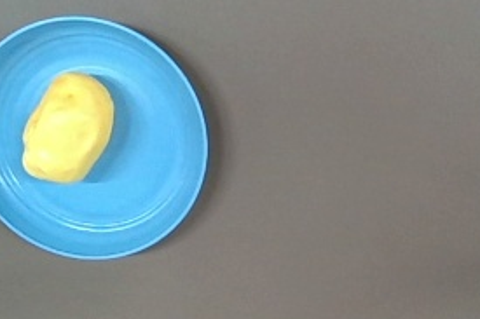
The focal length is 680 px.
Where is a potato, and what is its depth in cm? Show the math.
Location: (68, 128)
Endpoints: (40, 178), (99, 80)
Apparent span = √((99 - 40)² + (178 - 80)²) = 114 px
Actual span ≈ 8.9 cm
Depth = focal length · actual span / apparent span = 680 · 8.9 / 114 = 53.1 cm
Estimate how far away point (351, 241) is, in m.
0.578
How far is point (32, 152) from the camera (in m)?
0.512
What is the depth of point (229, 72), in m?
0.545
